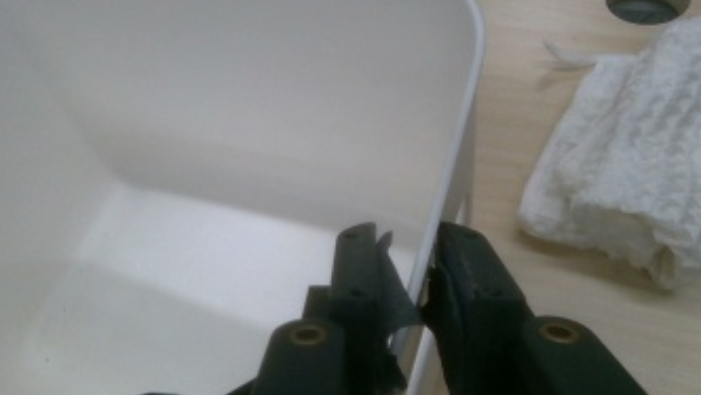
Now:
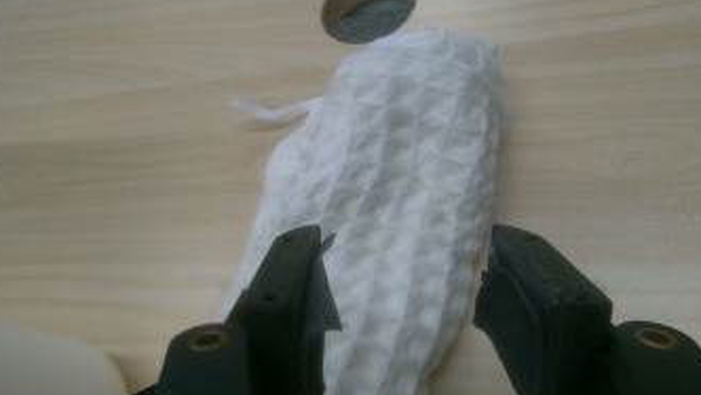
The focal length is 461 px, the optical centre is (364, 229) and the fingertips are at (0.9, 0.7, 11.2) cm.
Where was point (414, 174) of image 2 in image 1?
out of view
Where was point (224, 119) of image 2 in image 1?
[520, 56]
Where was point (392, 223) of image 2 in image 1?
[693, 139]
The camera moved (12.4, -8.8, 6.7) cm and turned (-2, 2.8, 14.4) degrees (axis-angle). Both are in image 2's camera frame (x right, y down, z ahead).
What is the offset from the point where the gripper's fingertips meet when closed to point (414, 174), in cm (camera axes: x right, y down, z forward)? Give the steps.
In image 1: out of view, so can't triangulate
Estimated depth ≈ 16.0 cm
Right of the camera = (x − centre x) × depth ÷ focal length = (414 − 364) × 16.0 ÷ 461 = 1.7 cm
Down from the camera = (y − centre y) × depth ÷ focal length = (174 − 229) × 16.0 ÷ 461 = -1.9 cm
From the fingertips = (right, down, depth) − fingertips = (1.7, -1.9, 16.0) − (0.9, 0.7, 11.2) = (0.8, -2.6, 4.8) cm
Between the fingers? no
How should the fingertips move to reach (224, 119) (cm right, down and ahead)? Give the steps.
In image 1: (520, 56)
Lens distortion: small
Corrected for the turn = (520, 56) rotated by (2, -2.8, -14.4) degrees = (448, 9)
Shift in x = 448 − 224 = 224 px
Pixels from centre = 448 − 364 = 84 px
Depth = (focal length × move right − pixels from centre × move ahead) ÷ shift = (461 × 12.4 − 84 × 6.7) ÷ 224 = (5716.4 − 562.8) ÷ 224 = 5153.6 ÷ 224 = 23.0 cm
Right of the camera = (x − centre x) × depth ÷ focal length = (224 − 364) × 23.0 ÷ 461 = -7.0 cm
Down from the camera = (y − centre y) × depth ÷ focal length = (119 − 229) × 23.0 ÷ 461 = -5.5 cm
From the fingertips = (right, down, depth) − fingertips = (-7.0, -5.5, 23.0) − (0.9, 0.7, 11.2) = (-7.9, -6.2, 11.8) cm
Between the fingers? no
